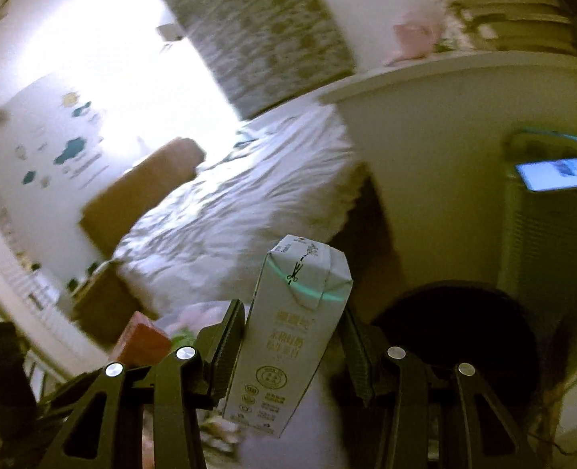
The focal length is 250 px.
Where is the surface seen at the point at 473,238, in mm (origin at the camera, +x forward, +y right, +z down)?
(473, 444, 3)

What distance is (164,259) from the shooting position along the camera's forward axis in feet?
3.938

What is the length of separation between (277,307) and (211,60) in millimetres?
2413

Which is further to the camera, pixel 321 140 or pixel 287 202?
pixel 321 140

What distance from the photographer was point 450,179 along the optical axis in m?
0.431

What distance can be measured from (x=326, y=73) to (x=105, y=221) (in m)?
2.259

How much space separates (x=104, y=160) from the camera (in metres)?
1.943

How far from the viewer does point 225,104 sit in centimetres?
207.9

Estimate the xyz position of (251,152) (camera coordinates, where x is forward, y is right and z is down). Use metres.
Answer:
(2.058, -0.319, -0.715)

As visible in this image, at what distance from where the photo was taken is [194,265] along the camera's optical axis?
0.748 m

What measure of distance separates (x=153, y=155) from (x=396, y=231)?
2.537 m

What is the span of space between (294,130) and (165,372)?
5.652ft

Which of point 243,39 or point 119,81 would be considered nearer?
point 243,39

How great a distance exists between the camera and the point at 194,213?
5.234 feet

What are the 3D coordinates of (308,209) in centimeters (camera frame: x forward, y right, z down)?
(79.4, 6.5, -8.2)

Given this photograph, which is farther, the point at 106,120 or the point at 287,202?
the point at 106,120

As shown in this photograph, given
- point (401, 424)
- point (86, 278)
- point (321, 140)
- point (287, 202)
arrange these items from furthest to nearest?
point (86, 278)
point (321, 140)
point (287, 202)
point (401, 424)

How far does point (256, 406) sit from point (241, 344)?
0.040 metres

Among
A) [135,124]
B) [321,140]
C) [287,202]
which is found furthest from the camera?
[135,124]

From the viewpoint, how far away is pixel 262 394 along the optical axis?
10.7cm

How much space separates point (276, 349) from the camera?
0.104 metres

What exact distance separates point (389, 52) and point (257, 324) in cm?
167.2

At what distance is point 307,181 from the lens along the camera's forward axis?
2.935ft
